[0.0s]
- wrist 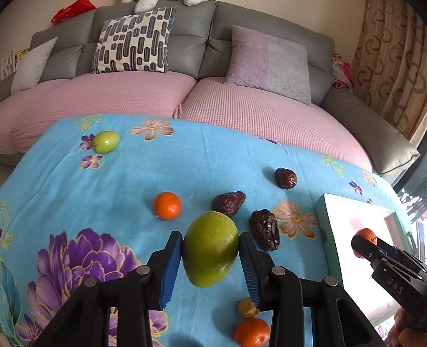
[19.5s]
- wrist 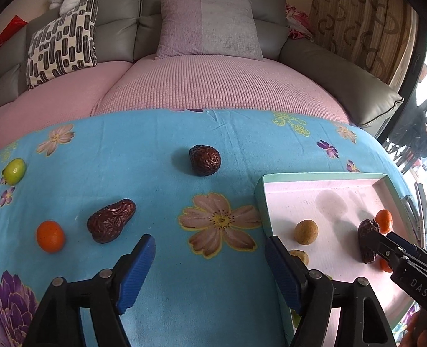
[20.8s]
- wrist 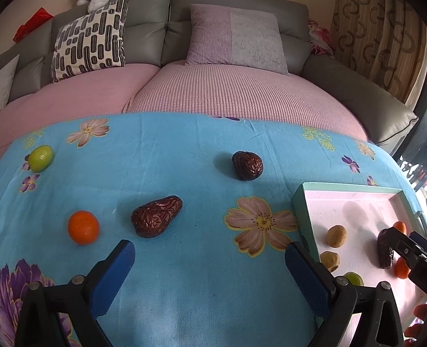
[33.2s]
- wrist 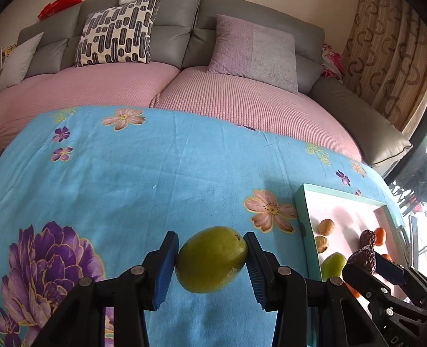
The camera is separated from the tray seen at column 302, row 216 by 22.3cm.
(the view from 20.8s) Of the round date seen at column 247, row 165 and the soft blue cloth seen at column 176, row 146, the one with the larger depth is the soft blue cloth.
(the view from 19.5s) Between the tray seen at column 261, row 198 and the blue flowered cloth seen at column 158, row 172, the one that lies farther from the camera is the blue flowered cloth.
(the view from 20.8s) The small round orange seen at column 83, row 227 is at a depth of 13.4cm.
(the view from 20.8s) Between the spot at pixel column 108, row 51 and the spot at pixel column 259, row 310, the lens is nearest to the spot at pixel column 259, row 310.
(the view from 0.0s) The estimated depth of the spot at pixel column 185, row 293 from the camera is 15.4cm.
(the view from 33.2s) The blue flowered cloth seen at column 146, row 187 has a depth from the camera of 22.3cm.
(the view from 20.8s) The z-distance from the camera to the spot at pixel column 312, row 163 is 25.8cm.
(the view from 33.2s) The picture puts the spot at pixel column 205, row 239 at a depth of 9.4cm.
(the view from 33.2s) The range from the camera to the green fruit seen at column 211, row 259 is 8.7cm.
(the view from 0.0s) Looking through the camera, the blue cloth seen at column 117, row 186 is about 23.4cm away.
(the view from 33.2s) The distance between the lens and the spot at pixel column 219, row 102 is 44.9cm.
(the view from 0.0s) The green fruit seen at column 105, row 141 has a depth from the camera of 26.7cm.
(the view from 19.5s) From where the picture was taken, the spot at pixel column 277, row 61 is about 75.3cm away.
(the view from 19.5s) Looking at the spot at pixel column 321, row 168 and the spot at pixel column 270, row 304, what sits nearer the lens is the spot at pixel column 270, row 304.
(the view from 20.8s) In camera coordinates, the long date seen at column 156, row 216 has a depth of 15.2cm.
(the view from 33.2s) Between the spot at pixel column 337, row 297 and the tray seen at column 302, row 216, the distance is 18.9cm.
